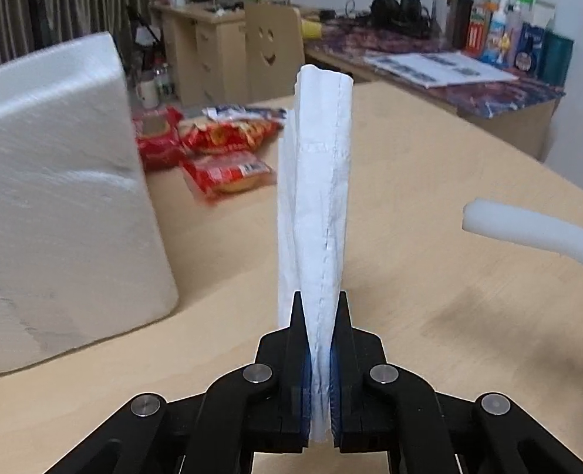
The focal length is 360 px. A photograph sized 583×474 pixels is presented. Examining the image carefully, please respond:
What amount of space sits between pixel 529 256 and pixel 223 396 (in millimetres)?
294

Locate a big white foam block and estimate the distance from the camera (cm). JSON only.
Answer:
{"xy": [16, 199], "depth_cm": 13.2}

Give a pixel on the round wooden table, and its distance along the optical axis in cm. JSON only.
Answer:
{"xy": [433, 270], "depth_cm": 26.2}

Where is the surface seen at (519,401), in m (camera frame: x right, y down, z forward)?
(0.138, 0.106, 0.175)

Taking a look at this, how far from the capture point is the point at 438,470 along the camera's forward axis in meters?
0.053

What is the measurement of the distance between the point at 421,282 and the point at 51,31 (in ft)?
11.778

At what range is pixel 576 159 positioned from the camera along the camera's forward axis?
2.603ft

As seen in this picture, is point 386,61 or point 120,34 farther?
point 120,34

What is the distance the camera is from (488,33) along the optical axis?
80.7cm

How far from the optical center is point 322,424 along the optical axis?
9.6 cm

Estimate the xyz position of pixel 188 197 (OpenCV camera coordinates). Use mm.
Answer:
(-99, -37, 334)

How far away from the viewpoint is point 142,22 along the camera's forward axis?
2292 mm

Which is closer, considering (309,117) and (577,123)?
(309,117)

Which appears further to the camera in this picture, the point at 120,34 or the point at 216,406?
the point at 120,34

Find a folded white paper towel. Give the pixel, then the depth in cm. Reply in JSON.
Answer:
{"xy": [316, 176], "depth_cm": 11.4}

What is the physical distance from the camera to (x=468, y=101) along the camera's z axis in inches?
21.25

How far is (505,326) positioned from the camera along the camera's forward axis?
0.219 metres

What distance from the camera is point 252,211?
0.319m

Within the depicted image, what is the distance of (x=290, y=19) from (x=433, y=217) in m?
0.696
